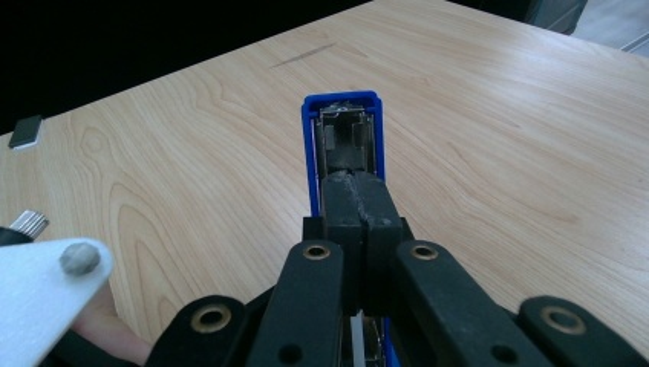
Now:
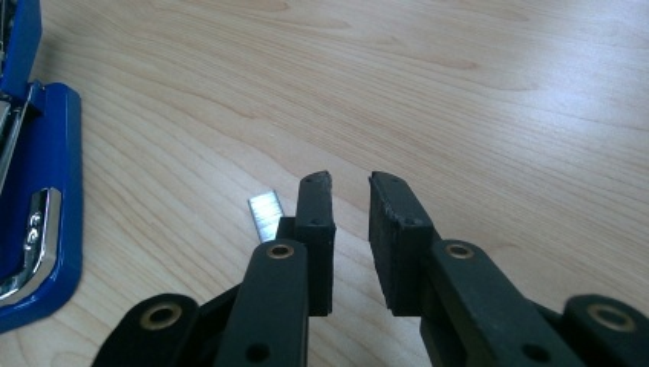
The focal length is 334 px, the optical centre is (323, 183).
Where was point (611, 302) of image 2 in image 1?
on the gripper
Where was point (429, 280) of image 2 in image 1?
on the gripper
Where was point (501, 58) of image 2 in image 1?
out of view
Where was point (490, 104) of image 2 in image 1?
out of view
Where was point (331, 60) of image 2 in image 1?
out of view
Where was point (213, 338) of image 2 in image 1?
on the gripper
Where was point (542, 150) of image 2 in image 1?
out of view
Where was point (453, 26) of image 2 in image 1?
out of view
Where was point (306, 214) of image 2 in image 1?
on the gripper
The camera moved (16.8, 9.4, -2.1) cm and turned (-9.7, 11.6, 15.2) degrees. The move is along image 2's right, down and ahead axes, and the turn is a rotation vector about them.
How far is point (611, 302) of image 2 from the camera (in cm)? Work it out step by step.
Match in image 1: it moves with the camera, so can't triangulate
Depth: about 5.7 cm
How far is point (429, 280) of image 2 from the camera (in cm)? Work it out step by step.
Match in image 1: it moves with the camera, so can't triangulate
Depth: about 7.2 cm
